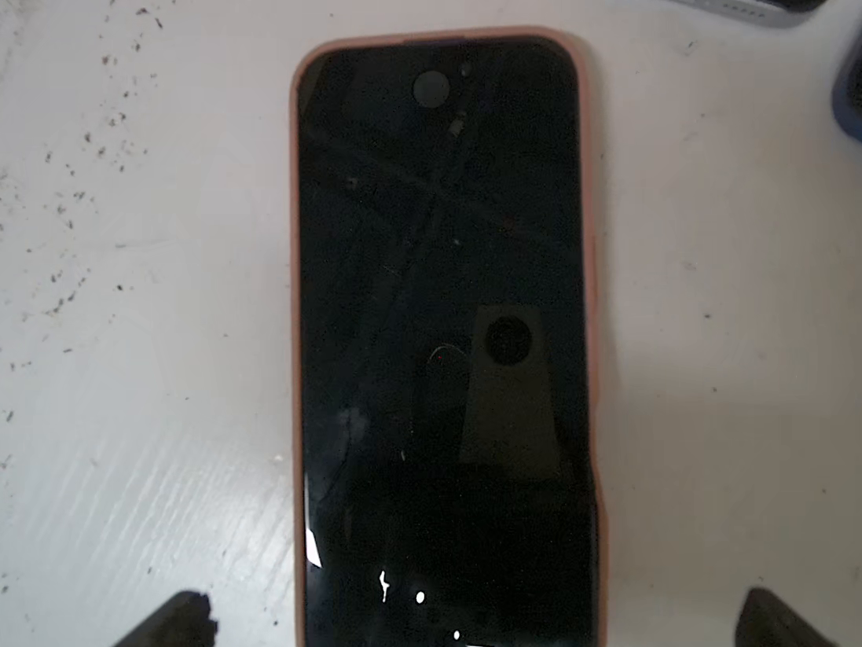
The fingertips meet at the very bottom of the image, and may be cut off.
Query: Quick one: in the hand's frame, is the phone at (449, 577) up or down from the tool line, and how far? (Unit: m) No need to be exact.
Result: down by 0.02 metres
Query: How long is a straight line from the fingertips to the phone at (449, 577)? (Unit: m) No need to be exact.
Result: 0.03 metres
